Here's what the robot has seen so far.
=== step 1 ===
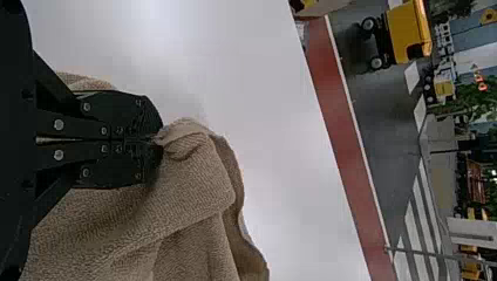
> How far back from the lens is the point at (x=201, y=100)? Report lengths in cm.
about 29 cm
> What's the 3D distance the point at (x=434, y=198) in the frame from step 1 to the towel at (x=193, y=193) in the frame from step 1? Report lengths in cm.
about 709 cm
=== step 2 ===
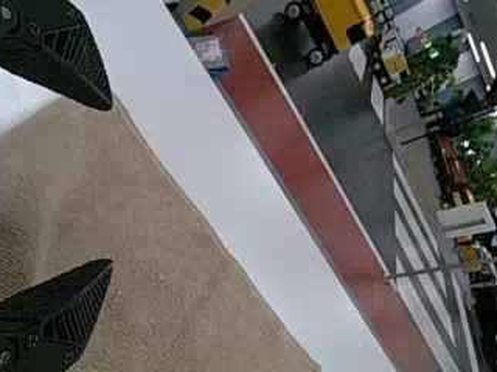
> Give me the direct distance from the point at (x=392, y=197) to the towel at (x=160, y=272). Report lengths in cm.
about 505 cm
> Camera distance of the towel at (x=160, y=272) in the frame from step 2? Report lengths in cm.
about 27 cm
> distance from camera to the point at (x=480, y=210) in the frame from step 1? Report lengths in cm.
about 741 cm
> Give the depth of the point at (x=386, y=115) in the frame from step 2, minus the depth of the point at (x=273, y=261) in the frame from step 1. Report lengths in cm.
650 cm
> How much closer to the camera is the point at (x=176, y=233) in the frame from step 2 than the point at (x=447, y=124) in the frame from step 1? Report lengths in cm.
761 cm
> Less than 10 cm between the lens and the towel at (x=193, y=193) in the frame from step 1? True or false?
false
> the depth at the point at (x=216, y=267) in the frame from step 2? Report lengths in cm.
about 32 cm
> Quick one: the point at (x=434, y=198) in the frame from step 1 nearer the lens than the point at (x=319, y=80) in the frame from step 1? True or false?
false
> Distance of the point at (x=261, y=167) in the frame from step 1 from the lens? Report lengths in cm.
about 36 cm
